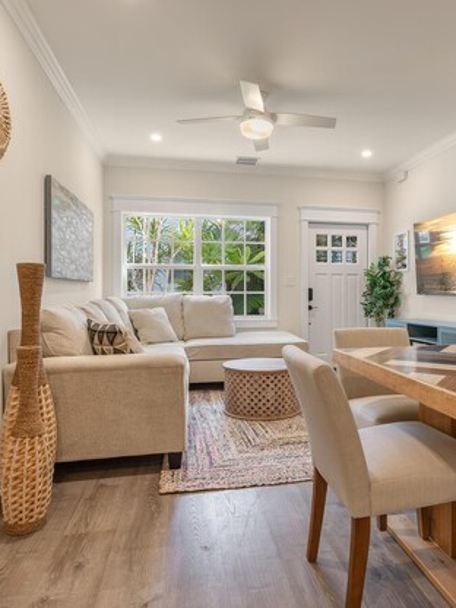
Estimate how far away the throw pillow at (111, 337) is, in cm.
267.2
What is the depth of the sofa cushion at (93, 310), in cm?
348.3
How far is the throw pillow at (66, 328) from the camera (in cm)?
253.5
